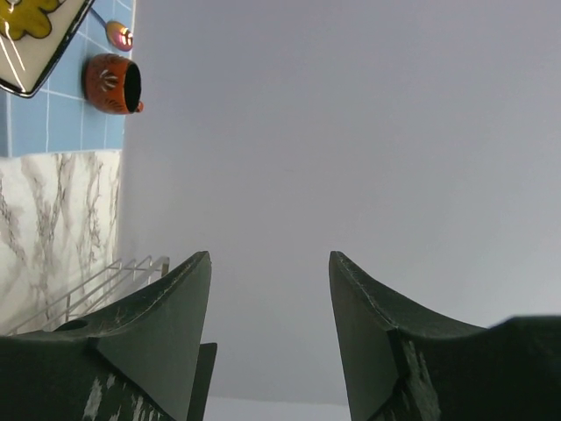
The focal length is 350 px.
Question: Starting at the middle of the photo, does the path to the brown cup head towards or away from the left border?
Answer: Towards

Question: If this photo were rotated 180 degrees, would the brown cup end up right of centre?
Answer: Yes

